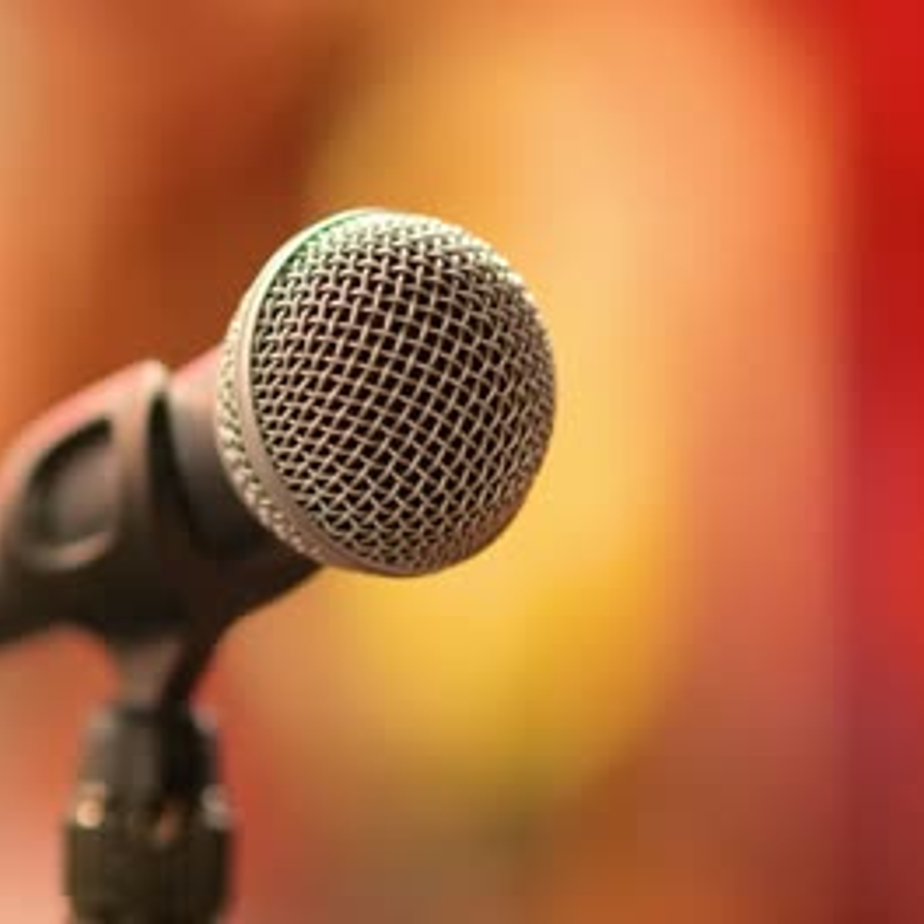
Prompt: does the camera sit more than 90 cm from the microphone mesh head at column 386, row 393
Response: No.

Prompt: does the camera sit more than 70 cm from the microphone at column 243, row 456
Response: No.

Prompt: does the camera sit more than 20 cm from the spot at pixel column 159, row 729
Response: Yes.

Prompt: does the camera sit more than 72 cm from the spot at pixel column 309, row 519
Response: No.

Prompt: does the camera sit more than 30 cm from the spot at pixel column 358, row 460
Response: Yes.

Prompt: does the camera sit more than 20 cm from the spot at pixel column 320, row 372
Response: Yes.

